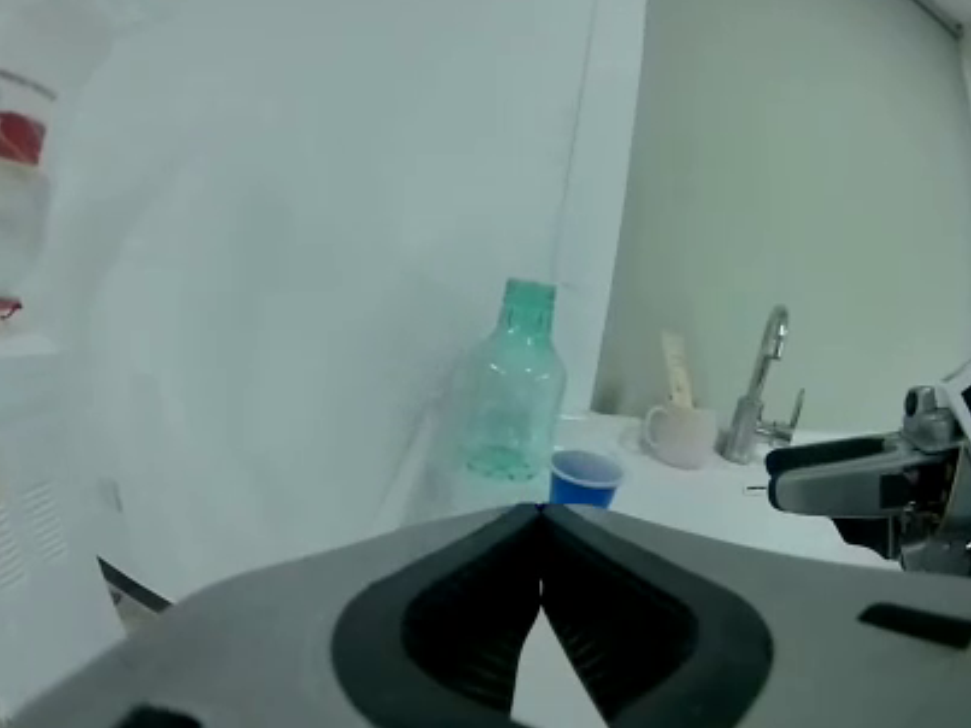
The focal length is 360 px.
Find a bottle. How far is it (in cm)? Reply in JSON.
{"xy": [516, 384], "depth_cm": 42.4}
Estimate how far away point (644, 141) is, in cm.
70.8
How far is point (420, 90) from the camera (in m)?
0.532
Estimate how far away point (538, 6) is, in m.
0.531
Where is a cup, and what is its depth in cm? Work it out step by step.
Position in the image: (589, 480)
Endpoints: (550, 474), (620, 482)
Size in the image = sqrt((620 - 550)^2 + (482 - 474)^2) = 70 px
True size ≈ 6.3 cm
Distance = focal length * true size / size in the image = 360 * 6.3 / 70 = 32.4 cm
